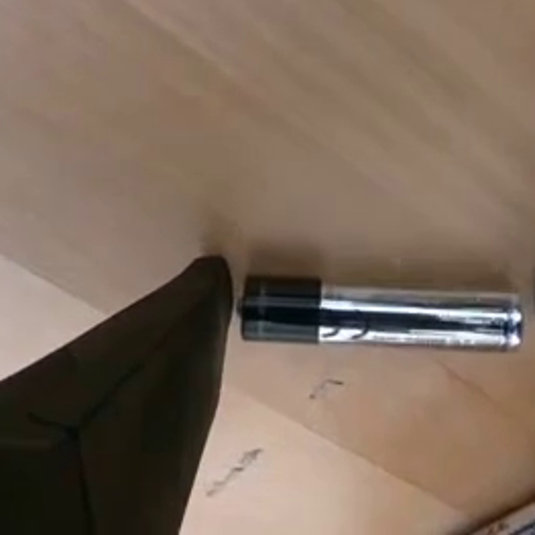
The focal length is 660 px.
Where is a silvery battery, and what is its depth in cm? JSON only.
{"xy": [383, 318], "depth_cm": 9.6}
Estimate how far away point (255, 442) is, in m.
0.12
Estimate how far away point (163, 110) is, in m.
0.09
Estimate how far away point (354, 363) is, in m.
0.11
